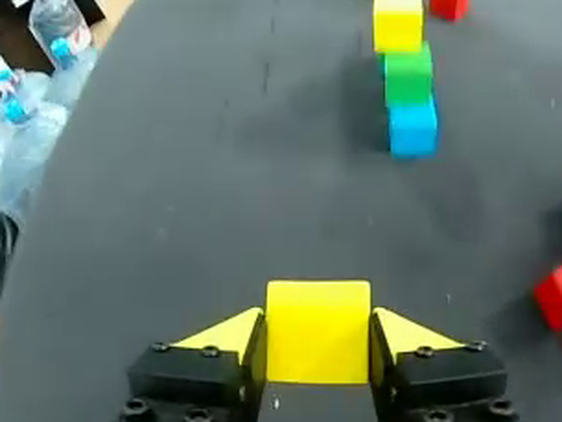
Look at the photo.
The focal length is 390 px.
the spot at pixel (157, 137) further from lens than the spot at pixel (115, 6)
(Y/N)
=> N
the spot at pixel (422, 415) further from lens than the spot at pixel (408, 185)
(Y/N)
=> N
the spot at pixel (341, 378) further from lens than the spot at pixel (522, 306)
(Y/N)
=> N
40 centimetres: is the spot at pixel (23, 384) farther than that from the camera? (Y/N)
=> N
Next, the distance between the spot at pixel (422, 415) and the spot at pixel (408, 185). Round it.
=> around 20 centimetres
